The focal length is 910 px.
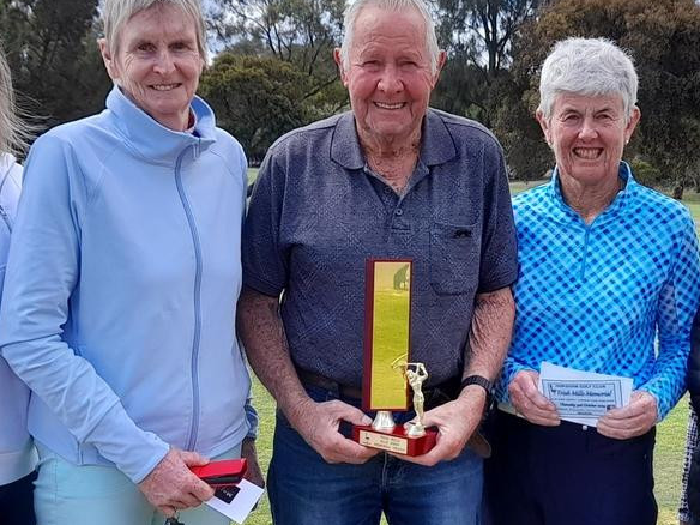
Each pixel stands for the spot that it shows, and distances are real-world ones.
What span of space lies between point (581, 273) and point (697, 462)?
0.59 metres

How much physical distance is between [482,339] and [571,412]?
1.00ft

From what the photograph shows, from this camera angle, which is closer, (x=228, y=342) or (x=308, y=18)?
(x=228, y=342)

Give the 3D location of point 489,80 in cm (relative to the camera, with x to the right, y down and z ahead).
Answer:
(598, -777, 3887)

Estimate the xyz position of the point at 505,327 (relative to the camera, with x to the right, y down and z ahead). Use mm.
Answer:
(432, 182, 2518)

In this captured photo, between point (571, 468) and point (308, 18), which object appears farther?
point (308, 18)

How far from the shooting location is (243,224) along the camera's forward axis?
250 centimetres

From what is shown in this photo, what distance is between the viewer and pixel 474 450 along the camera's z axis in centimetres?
255

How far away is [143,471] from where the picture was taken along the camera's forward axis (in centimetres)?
212

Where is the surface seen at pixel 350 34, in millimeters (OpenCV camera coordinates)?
(2, -615, 2448)

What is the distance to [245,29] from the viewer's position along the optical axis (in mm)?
47527

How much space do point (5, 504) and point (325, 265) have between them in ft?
3.27

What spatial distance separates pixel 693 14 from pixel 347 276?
33298 mm

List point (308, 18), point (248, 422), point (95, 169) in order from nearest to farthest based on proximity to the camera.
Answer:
point (95, 169), point (248, 422), point (308, 18)

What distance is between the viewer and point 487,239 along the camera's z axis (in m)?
2.54

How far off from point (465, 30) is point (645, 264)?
38.7 meters

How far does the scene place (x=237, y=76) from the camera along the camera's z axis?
37.1m

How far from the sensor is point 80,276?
220 cm

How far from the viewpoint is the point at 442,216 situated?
2459 millimetres

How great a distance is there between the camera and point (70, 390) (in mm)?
2095

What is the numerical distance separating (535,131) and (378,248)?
33.7 metres

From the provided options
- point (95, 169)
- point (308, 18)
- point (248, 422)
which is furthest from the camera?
point (308, 18)

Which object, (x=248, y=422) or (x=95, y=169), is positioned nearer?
(x=95, y=169)
